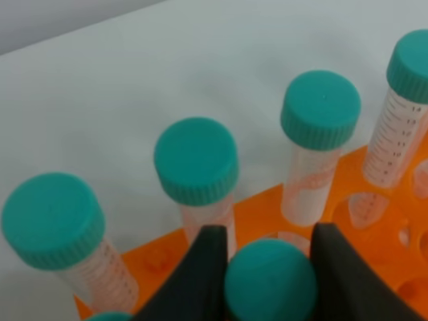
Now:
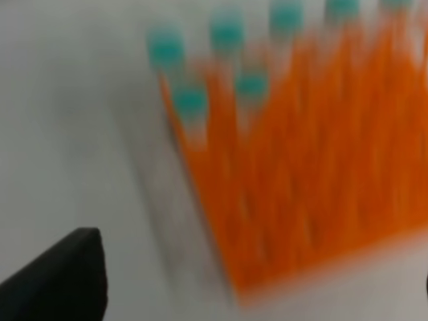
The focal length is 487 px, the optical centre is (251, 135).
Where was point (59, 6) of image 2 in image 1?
out of view
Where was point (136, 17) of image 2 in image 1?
[41, 84]
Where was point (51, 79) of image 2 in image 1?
out of view
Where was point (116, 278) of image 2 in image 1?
out of view
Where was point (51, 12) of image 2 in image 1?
out of view
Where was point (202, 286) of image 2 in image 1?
out of view
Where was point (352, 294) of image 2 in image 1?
out of view
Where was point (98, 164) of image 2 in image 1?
out of view
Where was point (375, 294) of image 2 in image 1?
out of view
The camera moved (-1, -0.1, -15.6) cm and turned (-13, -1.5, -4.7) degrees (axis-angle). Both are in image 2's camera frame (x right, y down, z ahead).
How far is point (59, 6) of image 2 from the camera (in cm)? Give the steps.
In image 1: out of view, so can't triangulate
Depth ≈ 44.3 cm
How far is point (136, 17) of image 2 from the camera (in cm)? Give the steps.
In image 1: (41, 84)
Lens distortion: small
With the camera's turn undone = (41, 84) rotated by (13, 1.5, 4.7) degrees = (55, -49)
Shift in x = 55 - 136 = -81 px
Pixels from centre = 55 - 251 = -196 px
Depth = (focal length × move right - pixels from centre × move ahead) / shift = (487 × (-1) - (-196) × (-15.6)) / (-81) = (-487 - 3057.6) / (-81) = -3544.6 / (-81) = 43.8 cm
